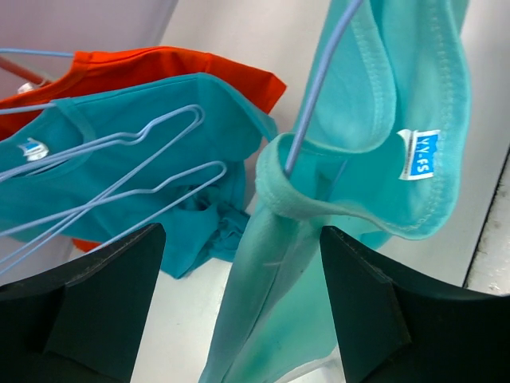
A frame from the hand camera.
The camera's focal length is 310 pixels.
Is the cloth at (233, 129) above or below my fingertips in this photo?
above

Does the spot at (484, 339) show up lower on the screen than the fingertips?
yes

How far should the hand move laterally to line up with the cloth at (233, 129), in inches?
0.8 left

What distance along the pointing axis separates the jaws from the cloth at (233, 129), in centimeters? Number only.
24.0

